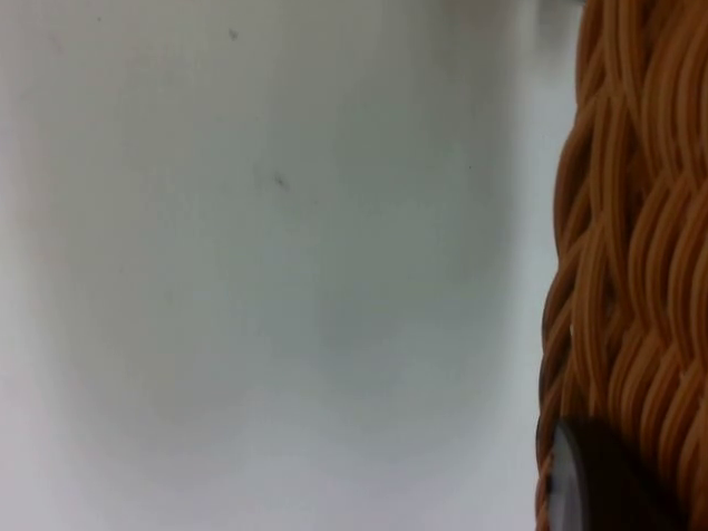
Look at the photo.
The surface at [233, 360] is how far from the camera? about 29.3 cm
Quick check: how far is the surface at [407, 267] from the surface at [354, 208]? about 4.1 cm
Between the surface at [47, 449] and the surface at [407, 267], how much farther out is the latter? about 6.1 cm
